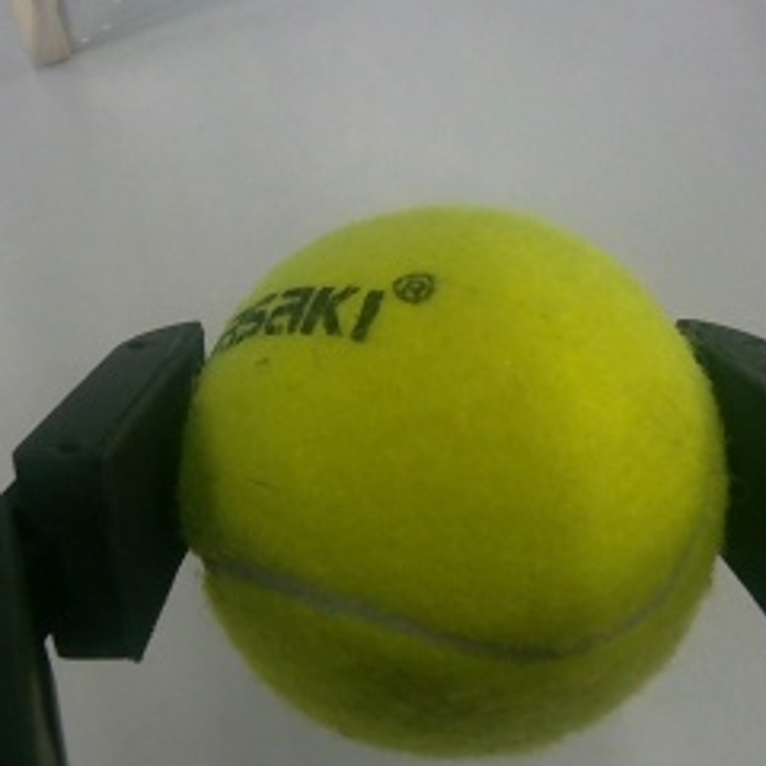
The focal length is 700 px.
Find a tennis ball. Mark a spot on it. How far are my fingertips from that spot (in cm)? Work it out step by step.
Where the fingertips would meet: at (443, 423), depth ≈ 11.2 cm
Tennis ball: at (451, 496), depth ≈ 6.8 cm
Forward = object depth - fingertip depth = 6.8 - 11.2 = -4.4 cm
Right of the fingertips ≈ -0.3 cm
Down from the fingertips ≈ 0.5 cm
Distance = √(forward² + right² + down²) = √((-4.4)² + (-0.3)² + 0.5²) = 4.4 cm
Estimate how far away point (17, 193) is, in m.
0.19
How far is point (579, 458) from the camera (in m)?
0.07
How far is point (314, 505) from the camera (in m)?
0.07
